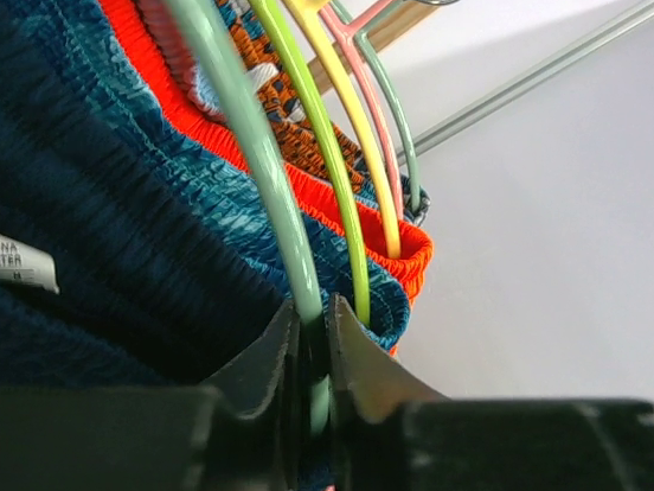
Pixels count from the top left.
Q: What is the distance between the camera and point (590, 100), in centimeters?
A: 82.4 centimeters
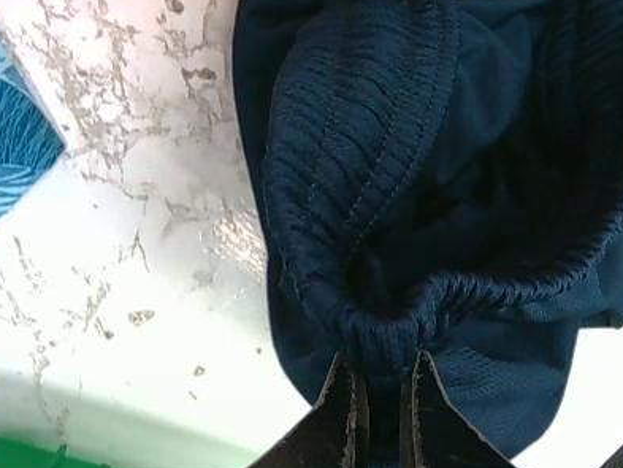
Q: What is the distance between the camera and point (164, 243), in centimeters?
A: 26.5 centimeters
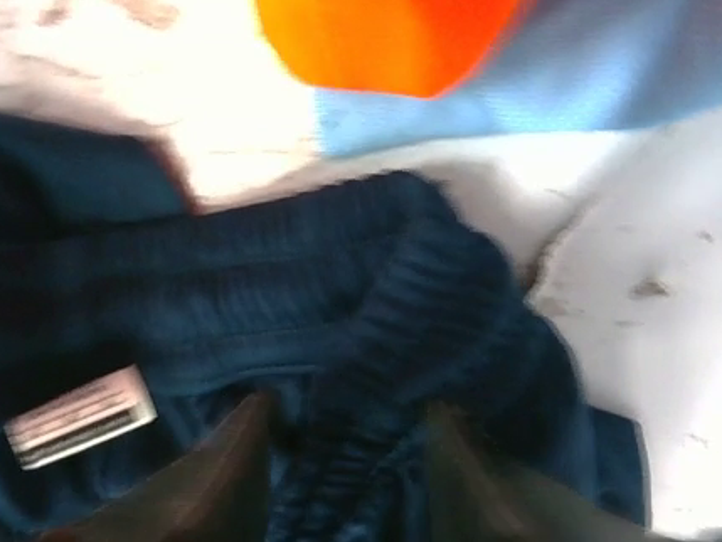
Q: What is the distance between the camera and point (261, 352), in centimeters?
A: 16.6 centimeters
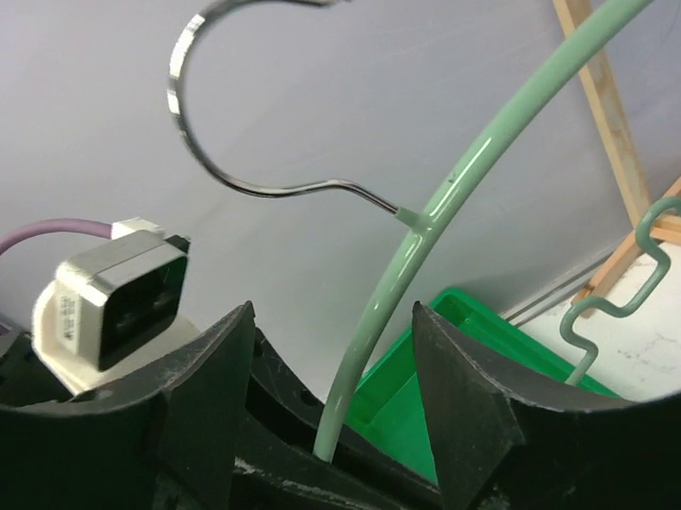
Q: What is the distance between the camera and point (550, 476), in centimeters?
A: 5.7 centimeters
